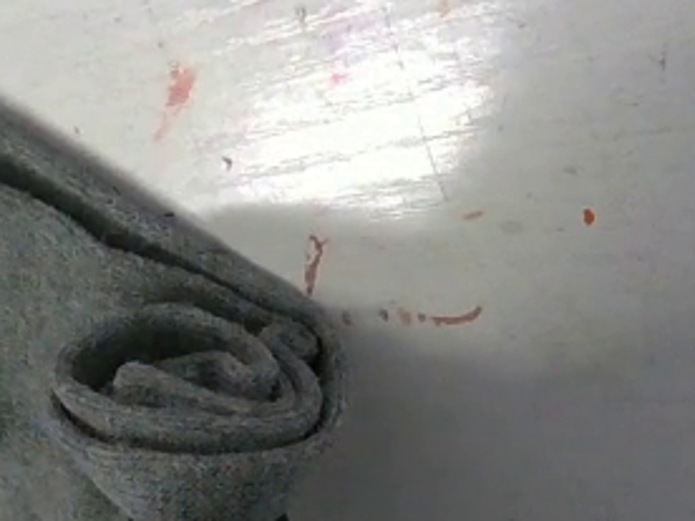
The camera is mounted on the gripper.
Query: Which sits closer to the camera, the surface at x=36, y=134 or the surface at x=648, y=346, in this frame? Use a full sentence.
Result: Comparing the surface at x=36, y=134 with the surface at x=648, y=346, the nearer to the camera is the surface at x=648, y=346.
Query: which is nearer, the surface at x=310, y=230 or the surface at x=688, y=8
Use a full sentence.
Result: The nearer to the camera, of the surface at x=310, y=230 and the surface at x=688, y=8, is the surface at x=688, y=8.
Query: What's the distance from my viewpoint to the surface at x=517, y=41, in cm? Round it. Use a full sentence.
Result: By my estimate, the surface at x=517, y=41 is 10cm from the camera.
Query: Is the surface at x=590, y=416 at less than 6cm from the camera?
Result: no
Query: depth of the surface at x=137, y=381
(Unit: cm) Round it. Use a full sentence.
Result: The estimated depth of the surface at x=137, y=381 from the camera is 13cm.
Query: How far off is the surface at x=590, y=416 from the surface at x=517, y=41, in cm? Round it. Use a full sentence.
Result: In the real scene, the surface at x=517, y=41 and the surface at x=590, y=416 are separated by 5cm, point to point.
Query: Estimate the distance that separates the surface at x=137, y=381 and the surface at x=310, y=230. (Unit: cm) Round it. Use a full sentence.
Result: The straight-line distance between the surface at x=137, y=381 and the surface at x=310, y=230 is 3cm.
